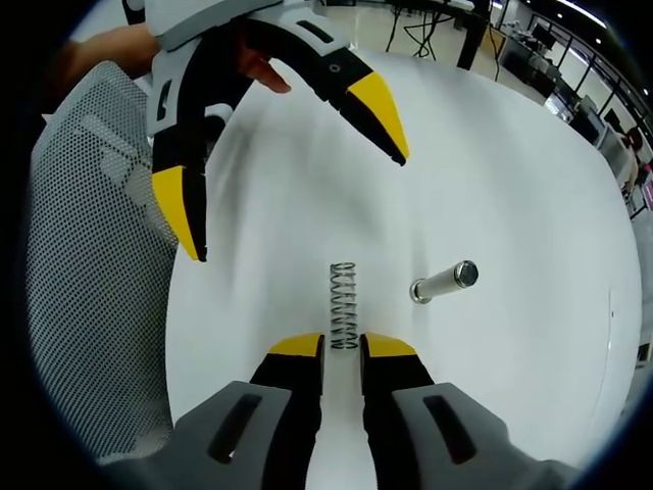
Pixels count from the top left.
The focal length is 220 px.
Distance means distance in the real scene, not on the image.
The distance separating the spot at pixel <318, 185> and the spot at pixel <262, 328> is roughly 111 mm.
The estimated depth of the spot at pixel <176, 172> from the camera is 76 mm.
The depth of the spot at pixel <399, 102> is 207 mm.
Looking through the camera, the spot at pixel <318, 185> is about 163 mm away.
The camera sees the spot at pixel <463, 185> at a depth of 162 mm.
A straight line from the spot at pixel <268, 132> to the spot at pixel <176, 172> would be 139 mm long.
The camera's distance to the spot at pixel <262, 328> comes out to 125 mm.
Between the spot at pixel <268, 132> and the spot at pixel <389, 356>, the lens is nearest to the spot at pixel <389, 356>.
